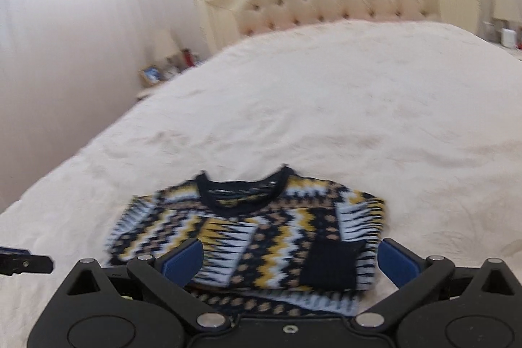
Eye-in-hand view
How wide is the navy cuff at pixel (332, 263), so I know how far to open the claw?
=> 5.4 cm.
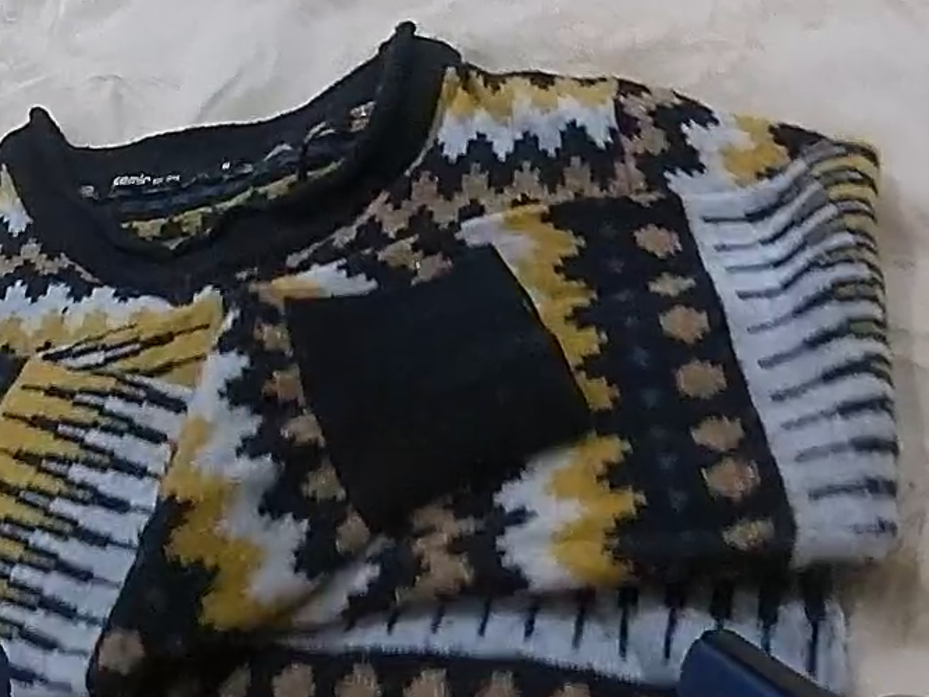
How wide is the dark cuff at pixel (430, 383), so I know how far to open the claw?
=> 6.4 cm.
